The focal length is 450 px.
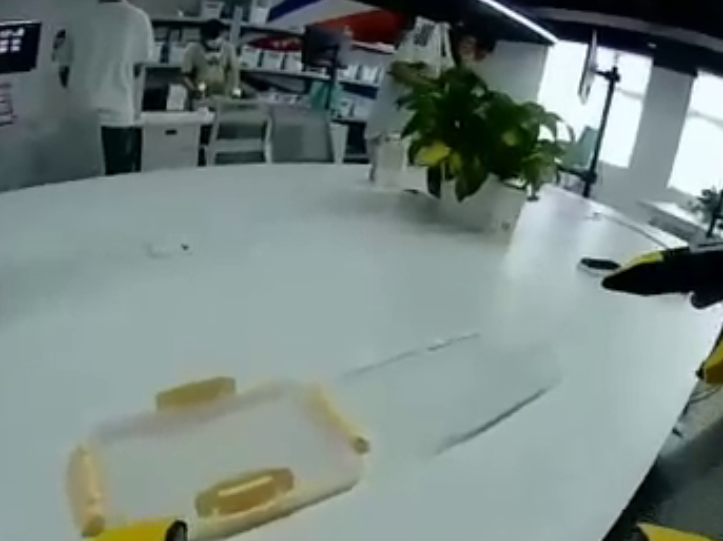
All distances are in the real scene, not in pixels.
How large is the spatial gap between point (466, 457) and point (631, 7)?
18.891 ft

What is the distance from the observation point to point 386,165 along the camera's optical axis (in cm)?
116.5

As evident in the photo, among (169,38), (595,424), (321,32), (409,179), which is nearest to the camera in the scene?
(595,424)

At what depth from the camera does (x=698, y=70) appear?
3.98 metres

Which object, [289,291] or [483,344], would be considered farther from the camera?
[289,291]

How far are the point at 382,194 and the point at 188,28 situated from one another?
5.35 m

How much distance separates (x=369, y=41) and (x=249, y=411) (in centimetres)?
653.0

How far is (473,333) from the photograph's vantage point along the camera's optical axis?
486 millimetres

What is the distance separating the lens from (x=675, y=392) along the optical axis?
0.42m

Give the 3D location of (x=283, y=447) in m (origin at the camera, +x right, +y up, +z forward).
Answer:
(-0.056, -0.121, 0.290)

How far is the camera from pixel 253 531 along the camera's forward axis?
0.733 ft

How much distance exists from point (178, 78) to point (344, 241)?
208.73 inches

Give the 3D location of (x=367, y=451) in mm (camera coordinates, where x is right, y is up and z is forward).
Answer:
(3, -128, 299)

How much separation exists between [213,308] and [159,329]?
69 mm

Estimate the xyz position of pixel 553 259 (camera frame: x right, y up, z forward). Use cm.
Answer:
(36.7, 2.6, 80.8)

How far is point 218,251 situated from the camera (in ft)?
2.01

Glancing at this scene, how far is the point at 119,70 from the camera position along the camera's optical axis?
6.859 feet

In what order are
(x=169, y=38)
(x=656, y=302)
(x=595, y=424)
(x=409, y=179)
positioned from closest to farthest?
(x=595, y=424), (x=656, y=302), (x=409, y=179), (x=169, y=38)

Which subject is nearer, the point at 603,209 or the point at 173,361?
the point at 173,361

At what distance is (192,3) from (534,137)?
18.949ft

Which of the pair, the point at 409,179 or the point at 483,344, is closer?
the point at 483,344

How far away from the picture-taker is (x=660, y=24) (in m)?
3.86

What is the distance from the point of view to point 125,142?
7.520 ft
